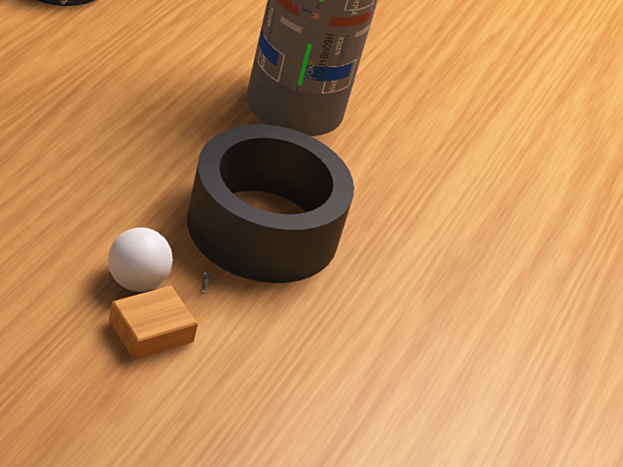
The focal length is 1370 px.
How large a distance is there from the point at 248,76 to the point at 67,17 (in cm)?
14.8

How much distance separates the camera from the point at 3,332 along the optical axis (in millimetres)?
809

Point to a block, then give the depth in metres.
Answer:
[153,322], 0.815 metres

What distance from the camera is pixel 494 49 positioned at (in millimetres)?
1154

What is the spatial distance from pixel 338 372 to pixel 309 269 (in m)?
0.082

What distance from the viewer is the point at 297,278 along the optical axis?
89.3cm

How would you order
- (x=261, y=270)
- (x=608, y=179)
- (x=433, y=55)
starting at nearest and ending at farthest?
(x=261, y=270) < (x=608, y=179) < (x=433, y=55)

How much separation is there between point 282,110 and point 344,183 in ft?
0.384

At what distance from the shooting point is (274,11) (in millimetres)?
960

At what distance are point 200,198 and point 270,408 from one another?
5.96 inches

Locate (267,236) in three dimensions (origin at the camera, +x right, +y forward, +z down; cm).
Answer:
(-2.8, 86.1, 0.2)

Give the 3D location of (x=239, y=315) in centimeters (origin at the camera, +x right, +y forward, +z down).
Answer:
(-4.5, 86.1, 5.2)

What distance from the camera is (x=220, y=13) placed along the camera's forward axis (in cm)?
110.5

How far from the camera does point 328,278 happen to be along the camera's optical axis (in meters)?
0.903

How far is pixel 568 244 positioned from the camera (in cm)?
98.3

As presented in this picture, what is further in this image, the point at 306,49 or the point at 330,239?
the point at 306,49

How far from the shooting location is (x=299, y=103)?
98.9 cm

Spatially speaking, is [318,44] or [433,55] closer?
[318,44]
